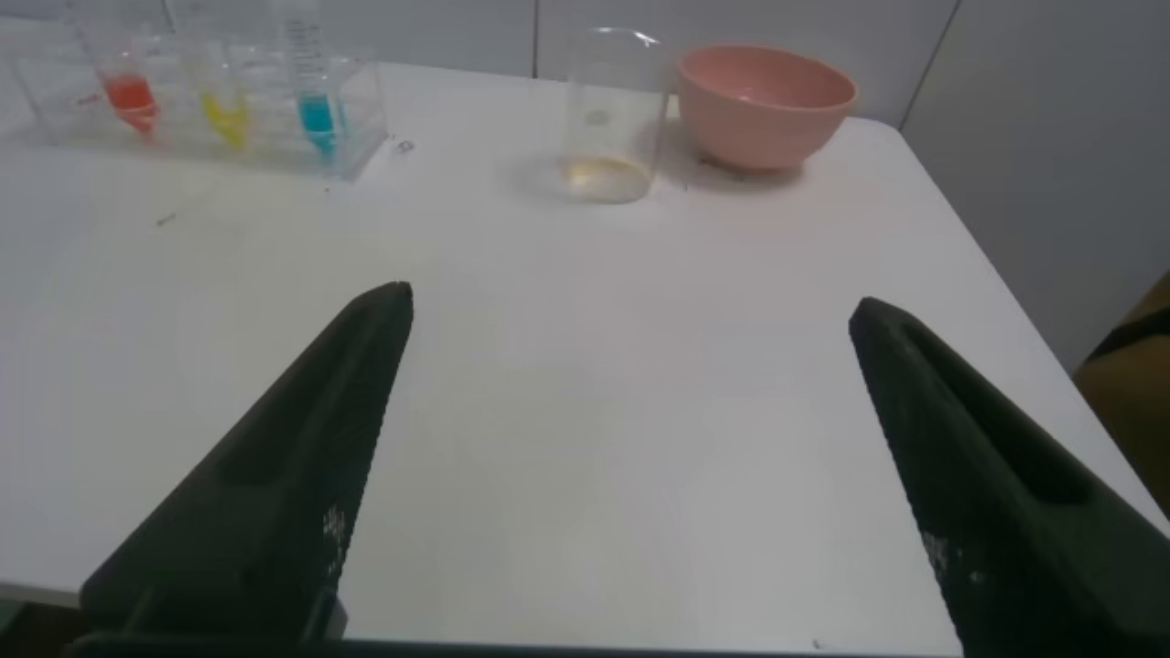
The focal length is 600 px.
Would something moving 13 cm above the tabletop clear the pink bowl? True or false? true
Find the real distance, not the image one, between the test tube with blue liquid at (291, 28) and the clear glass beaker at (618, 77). 34.2 cm
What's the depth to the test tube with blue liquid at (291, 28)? 38.7 cm
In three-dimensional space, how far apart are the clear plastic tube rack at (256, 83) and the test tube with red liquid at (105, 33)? 9.9 cm
